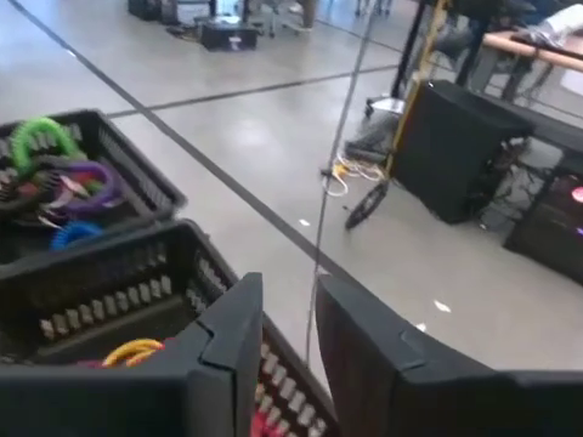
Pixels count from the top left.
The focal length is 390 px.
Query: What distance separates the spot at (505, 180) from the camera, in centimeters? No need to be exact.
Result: Its depth is about 228 cm.
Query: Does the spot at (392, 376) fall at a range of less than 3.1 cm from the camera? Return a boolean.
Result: false
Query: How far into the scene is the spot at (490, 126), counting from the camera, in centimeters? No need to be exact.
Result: Roughly 188 cm.
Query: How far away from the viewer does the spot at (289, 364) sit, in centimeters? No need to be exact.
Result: Around 17 cm.
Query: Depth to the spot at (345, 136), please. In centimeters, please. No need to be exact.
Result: About 287 cm.
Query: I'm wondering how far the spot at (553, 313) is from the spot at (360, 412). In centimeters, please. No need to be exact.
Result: About 207 cm, straight-line.
